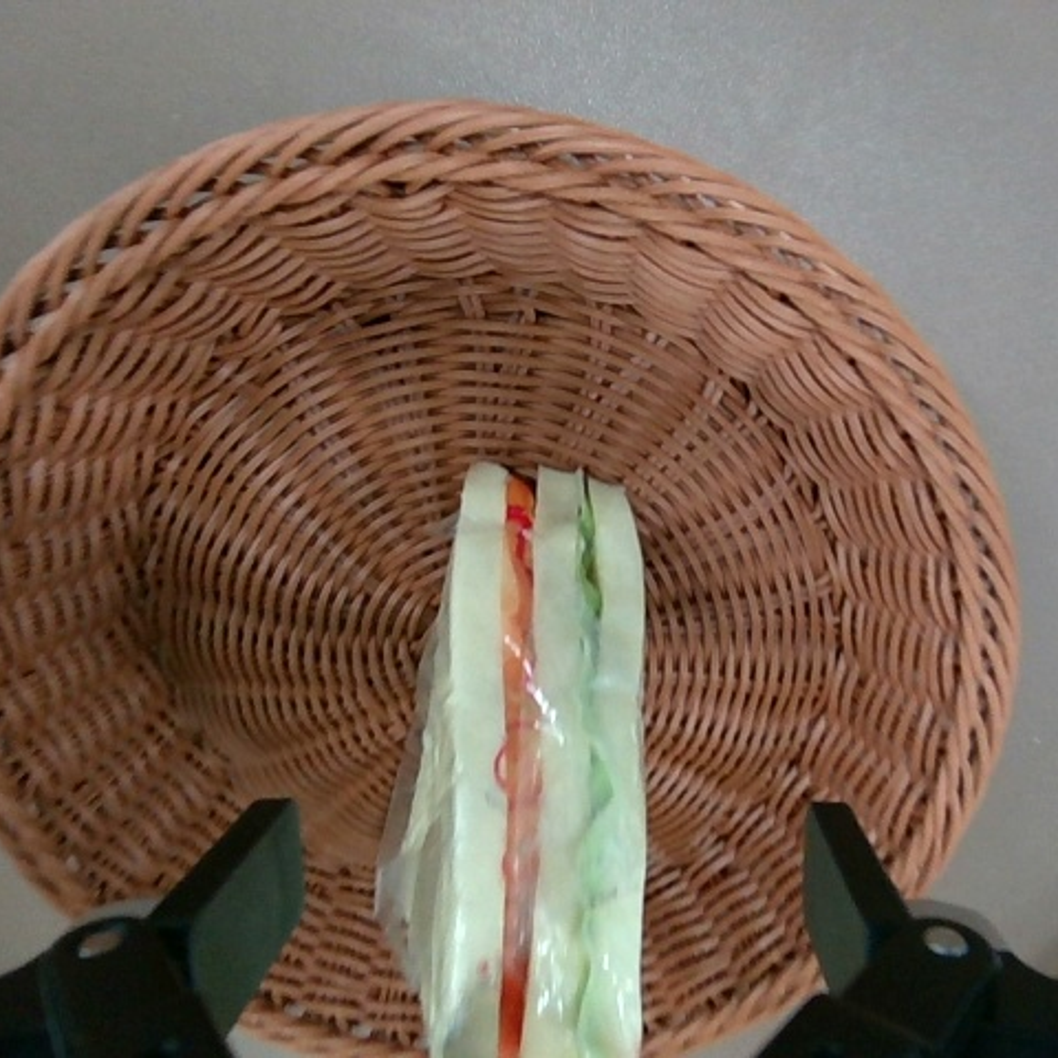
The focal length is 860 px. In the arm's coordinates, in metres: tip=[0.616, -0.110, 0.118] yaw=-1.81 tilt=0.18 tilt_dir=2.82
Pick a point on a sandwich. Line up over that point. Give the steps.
Sandwich: pixel (519, 818)
Where the gripper would land: (574, 687)
Offset right in the picture: about -0.012 m
Offset up in the picture: about -0.020 m
Picture right, in the arm's axes = (cos(yaw), sin(yaw)) = (cos(-1.81), sin(-1.81)) = (-0.237, -0.972)
Picture up, in the arm's axes = (-sin(yaw), cos(yaw)) = (0.972, -0.237)
Move = offset right * picture right + offset up * picture up = -0.012 * (-0.237, -0.972) + (-0.020) * (0.972, -0.237) = (-0.017, 0.016) m
New position = tip + move = (0.616, -0.110) + (-0.017, 0.016) = (0.599, -0.094) m
Length of the move = sqrt((-0.017)^2 + 0.016^2) = 0.023 m
Lined up before moving (within 0.02 m)? 0.023 >= 0.02, so no
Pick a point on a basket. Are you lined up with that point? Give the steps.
Basket: pixel (197, 439)
Where the gripper would land: (574, 687)
Offset right in the picture: about -0.114 m
Offset up in the picture: about 0.047 m
Picture right, in the arm's axes = (cos(yaw), sin(yaw)) = (cos(-1.81), sin(-1.81)) = (-0.237, -0.972)
Picture up, in the arm's axes = (-sin(yaw), cos(yaw)) = (0.972, -0.237)
Move = offset right * picture right + offset up * picture up = -0.114 * (-0.237, -0.972) + 0.047 * (0.972, -0.237) = (0.073, 0.100) m
New position = tip + move = (0.616, -0.110) + (0.073, 0.100) = (0.689, -0.010) m
Length of the move = sqrt(0.073^2 + 0.100^2) = 0.124 m
Lined up (within 0.02 m)? 0.124 >= 0.02, so no
